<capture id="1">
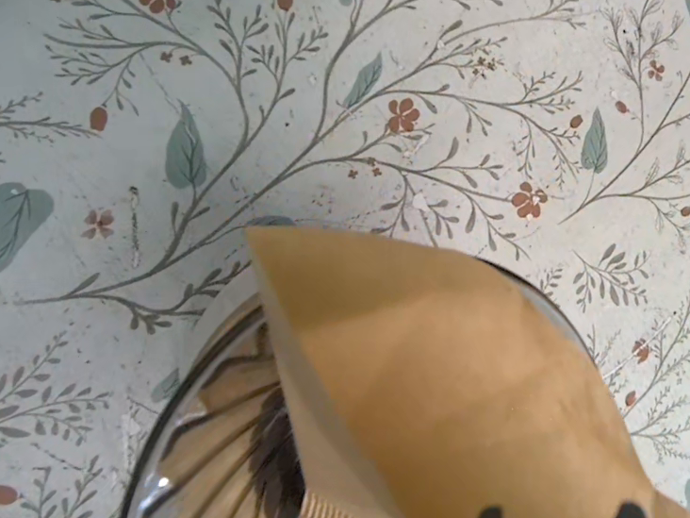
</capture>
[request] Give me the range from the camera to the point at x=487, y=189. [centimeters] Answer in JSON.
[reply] {"estimate_cm": 31.2}
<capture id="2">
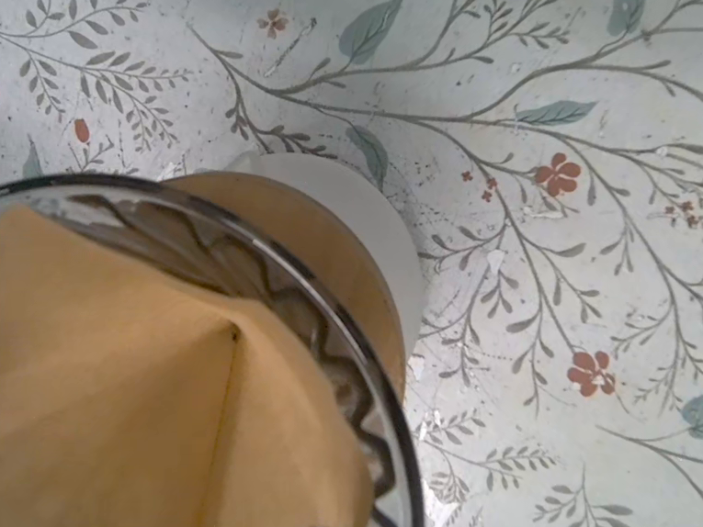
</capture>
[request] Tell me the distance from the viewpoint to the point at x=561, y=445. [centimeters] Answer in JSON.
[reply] {"estimate_cm": 25.8}
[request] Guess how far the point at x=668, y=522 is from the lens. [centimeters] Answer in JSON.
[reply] {"estimate_cm": 25.8}
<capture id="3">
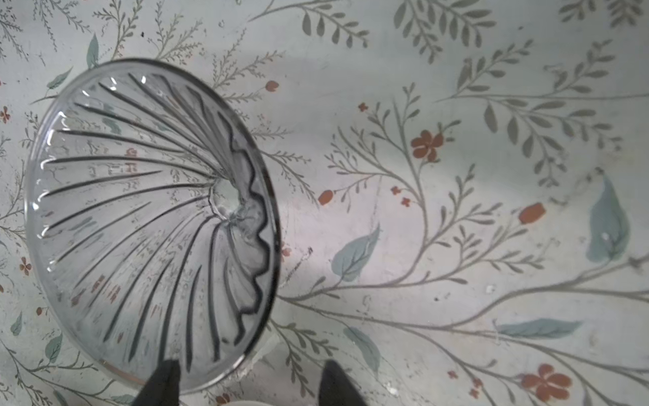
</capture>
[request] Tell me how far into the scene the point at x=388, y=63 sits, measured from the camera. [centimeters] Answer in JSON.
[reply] {"estimate_cm": 16.3}
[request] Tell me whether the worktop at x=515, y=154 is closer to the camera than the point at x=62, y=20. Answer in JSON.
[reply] {"estimate": true}
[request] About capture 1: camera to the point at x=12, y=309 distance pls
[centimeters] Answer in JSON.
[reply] {"estimate_cm": 28.4}
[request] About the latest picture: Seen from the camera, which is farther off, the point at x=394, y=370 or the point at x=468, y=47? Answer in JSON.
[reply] {"estimate": "point at x=394, y=370"}
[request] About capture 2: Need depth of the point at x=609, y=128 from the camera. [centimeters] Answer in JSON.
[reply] {"estimate_cm": 23.1}
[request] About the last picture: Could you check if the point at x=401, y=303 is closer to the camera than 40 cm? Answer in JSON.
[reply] {"estimate": true}
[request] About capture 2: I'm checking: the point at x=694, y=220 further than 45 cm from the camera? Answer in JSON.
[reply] {"estimate": false}
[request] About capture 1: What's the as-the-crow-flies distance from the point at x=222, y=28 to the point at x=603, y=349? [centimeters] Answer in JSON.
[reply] {"estimate_cm": 23.5}
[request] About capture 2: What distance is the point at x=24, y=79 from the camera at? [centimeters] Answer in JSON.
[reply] {"estimate_cm": 25.9}
